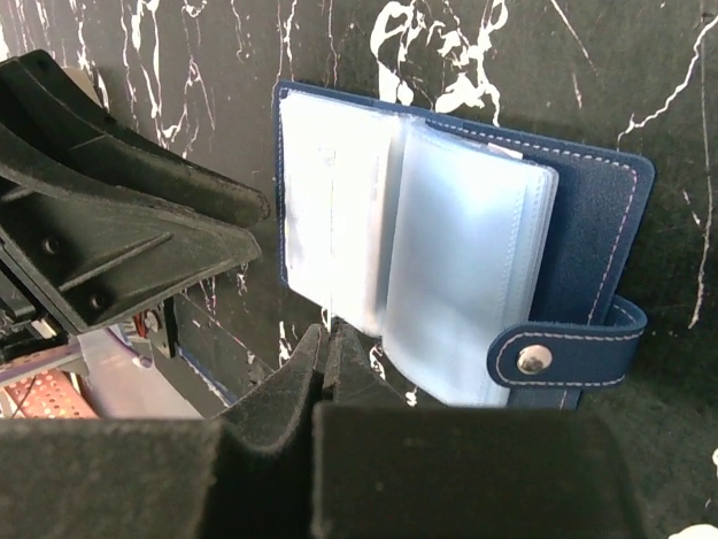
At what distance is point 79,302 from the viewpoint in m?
0.202

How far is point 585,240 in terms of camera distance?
143 millimetres

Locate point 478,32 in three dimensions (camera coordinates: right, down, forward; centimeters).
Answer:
(3.7, -7.4, 15.6)

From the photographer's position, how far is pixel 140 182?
0.724 ft

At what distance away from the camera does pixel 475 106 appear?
0.164m

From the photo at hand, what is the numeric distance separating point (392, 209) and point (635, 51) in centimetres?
9.3

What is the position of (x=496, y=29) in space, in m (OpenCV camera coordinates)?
(0.042, -0.073, 0.151)

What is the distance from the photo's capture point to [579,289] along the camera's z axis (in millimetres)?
148

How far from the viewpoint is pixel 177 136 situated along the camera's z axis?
319 mm

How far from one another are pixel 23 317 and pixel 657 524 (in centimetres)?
24.7

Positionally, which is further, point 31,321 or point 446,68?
point 31,321

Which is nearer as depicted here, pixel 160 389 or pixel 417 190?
pixel 417 190

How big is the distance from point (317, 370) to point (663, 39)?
4.55 inches

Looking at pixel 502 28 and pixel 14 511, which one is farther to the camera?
pixel 502 28

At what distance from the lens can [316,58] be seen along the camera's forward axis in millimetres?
209

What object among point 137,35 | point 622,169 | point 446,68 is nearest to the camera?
point 622,169

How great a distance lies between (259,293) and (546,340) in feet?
0.669

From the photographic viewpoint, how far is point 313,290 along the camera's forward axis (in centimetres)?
24.1

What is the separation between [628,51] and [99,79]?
1.261 feet

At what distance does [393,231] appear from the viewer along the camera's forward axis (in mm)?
197

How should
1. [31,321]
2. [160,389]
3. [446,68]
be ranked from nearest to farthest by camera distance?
1. [446,68]
2. [31,321]
3. [160,389]

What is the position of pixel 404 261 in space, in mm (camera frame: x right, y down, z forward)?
(17, -3, 185)

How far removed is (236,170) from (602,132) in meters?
0.198
